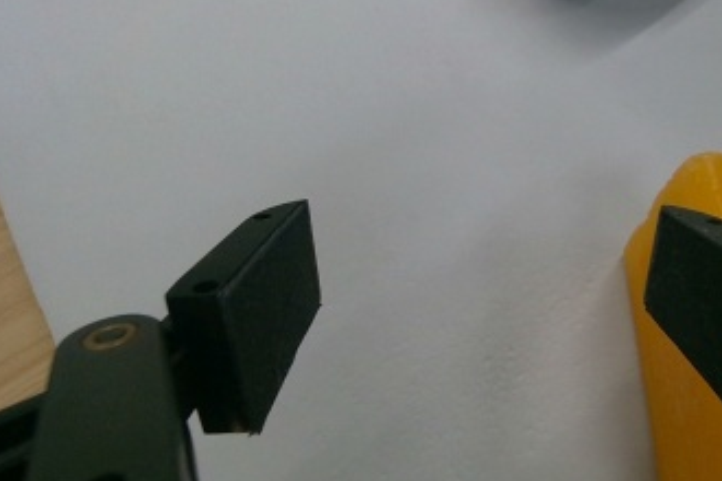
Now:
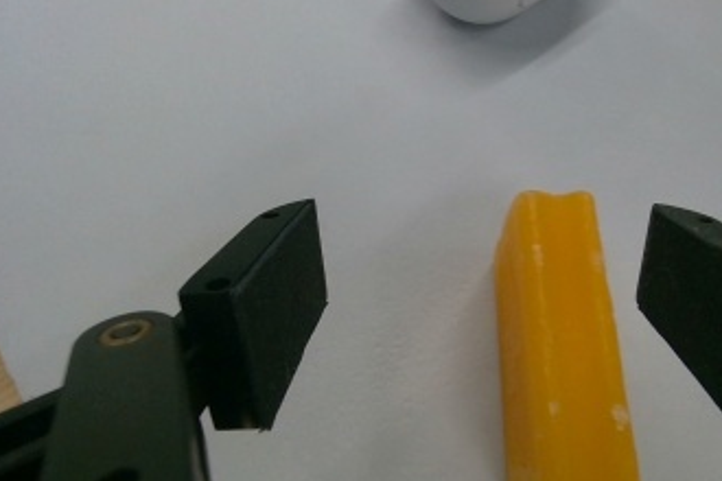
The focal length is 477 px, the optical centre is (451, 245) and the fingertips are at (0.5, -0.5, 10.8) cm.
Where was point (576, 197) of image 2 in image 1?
out of view
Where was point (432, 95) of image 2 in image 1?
[536, 66]
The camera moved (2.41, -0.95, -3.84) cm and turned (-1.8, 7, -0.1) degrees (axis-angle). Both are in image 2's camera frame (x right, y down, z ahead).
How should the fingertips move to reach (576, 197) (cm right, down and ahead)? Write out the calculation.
In image 1: out of view, so can't triangulate
Estimated depth ~ 17.3 cm
Right of the camera = (x - centre x) * depth / focal length = (576 - 451) * 17.3 / 477 = 4.5 cm
Down from the camera = (y - centre y) * depth / focal length = (197 - 245) * 17.3 / 477 = -1.7 cm
Offset = (right, down, depth) - fingertips = (4.5, -1.7, 17.3) - (0.5, -0.5, 10.8) = (4.0, -1.2, 6.5) cm
Between the fingers? no
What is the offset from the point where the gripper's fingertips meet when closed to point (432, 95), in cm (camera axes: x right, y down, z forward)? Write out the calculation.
In image 1: (536, 66)
Lens distortion: small
Corrected for the turn = (536, 66) rotated by (1.8, -7, 0.1) degrees = (478, 51)
Shift in x = 478 - 432 = 46 px
Pixels from centre = 478 - 451 = 27 px
Depth = (focal length * move right - pixels from centre * move ahead) / shift = (477 * 2.41 - 27 * (-3.84)) / 46 = (1149.57 - (-103.68)) / 46 = 1253.25 / 46 = 27.2 cm
Right of the camera = (x - centre x) * depth / focal length = (432 - 451) * 27.2 / 477 = -1.1 cm
Down from the camera = (y - centre y) * depth / focal length = (95 - 245) * 27.2 / 477 = -8.6 cm
Offset = (right, down, depth) - fingertips = (-1.1, -8.6, 27.2) - (0.5, -0.5, 10.8) = (-1.6, -8.1, 16.4) cm
Between the fingers? no
